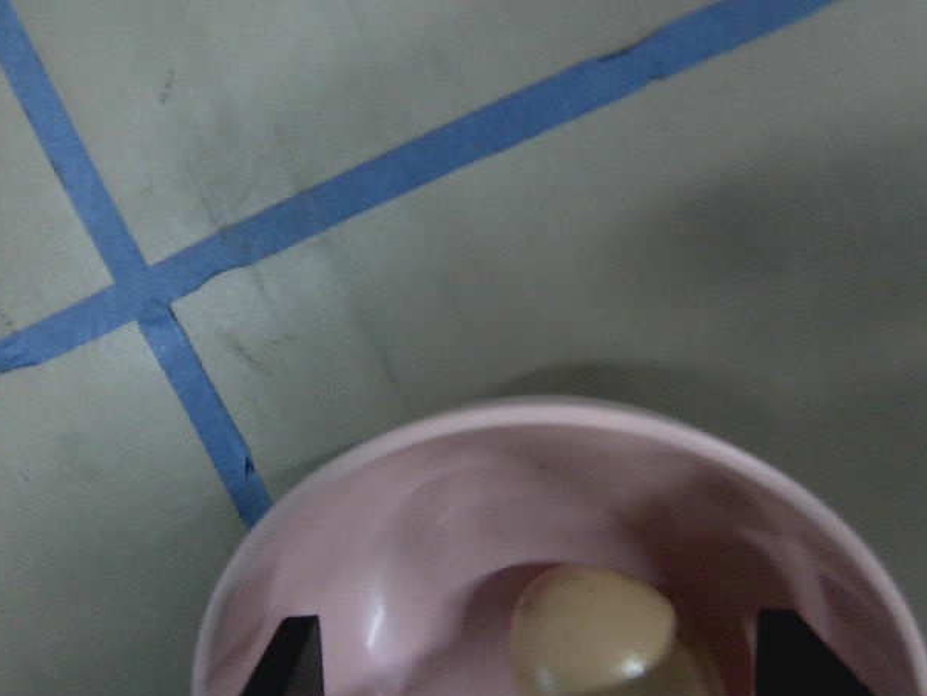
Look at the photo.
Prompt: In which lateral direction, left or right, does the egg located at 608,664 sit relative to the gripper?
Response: Right, I think.

